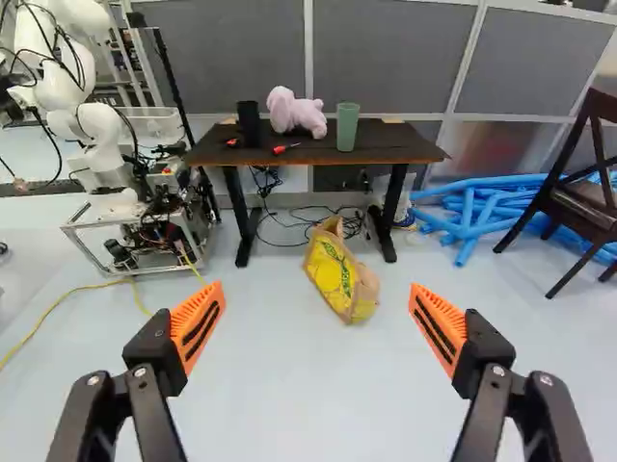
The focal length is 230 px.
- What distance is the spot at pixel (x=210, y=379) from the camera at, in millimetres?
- I'd estimate 901 millimetres.
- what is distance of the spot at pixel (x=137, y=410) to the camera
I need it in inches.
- I'd estimate 3.5 inches.
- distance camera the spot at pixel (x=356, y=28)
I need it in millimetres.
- 1096 millimetres from the camera.
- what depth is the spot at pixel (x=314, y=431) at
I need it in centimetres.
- Its depth is about 78.4 centimetres.
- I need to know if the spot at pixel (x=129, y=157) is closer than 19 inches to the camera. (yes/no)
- no
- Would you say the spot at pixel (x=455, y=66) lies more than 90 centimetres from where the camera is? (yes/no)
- yes
